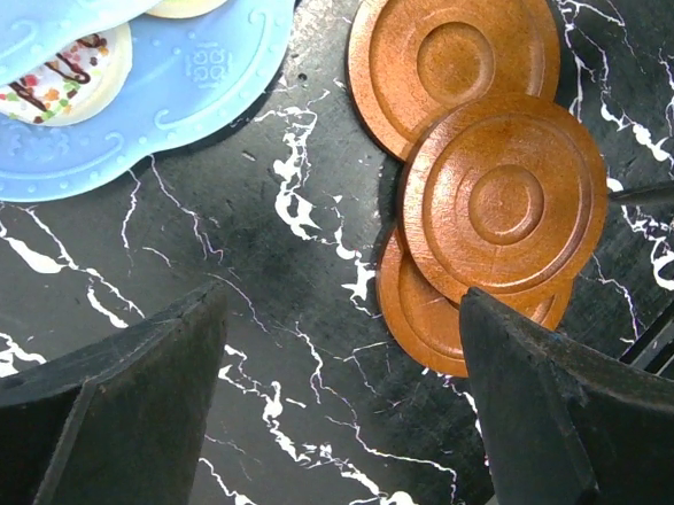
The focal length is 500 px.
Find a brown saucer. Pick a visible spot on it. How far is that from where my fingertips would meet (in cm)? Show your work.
Where the fingertips would meet: pixel (341, 293), depth ≈ 14.9 cm
Brown saucer: pixel (454, 31), depth ≈ 24.8 cm
Ahead = object depth − fingertip depth = 24.8 − 14.9 = 9.9 cm
Right of the fingertips ≈ 5.5 cm
Down from the fingertips ≈ -11.9 cm
Distance = √(ahead² + right² + down²) = √(9.9² + 5.5² + (-11.9)²) = 16.4 cm
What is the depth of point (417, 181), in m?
0.237
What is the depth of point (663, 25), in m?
0.270
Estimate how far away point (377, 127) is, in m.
0.242
